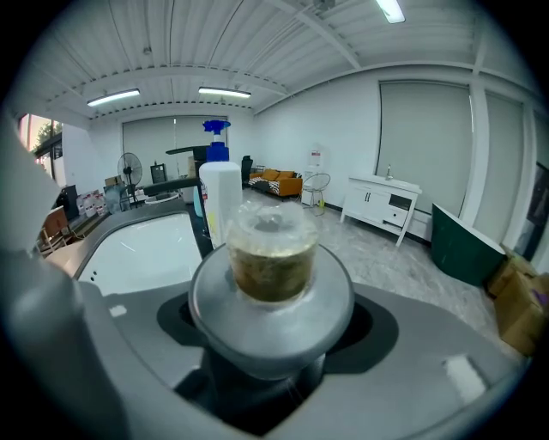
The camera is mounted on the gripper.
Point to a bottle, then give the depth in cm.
(x=222, y=195), 15 centimetres
